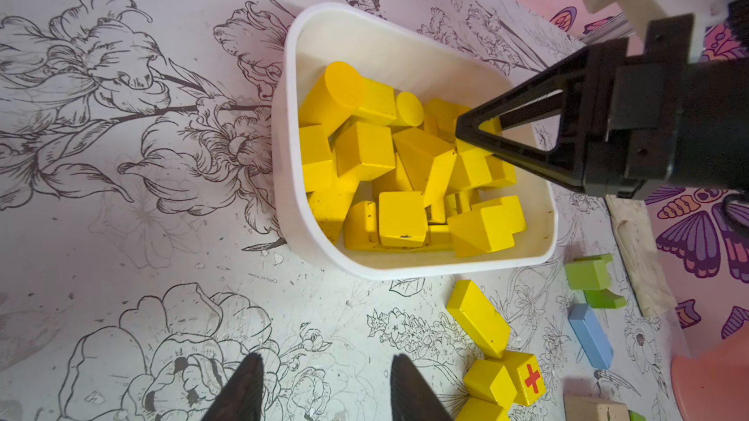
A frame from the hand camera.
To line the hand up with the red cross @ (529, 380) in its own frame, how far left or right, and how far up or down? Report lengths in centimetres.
16 centimetres to the right; 15 centimetres down
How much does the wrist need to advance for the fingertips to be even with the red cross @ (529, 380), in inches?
4 inches
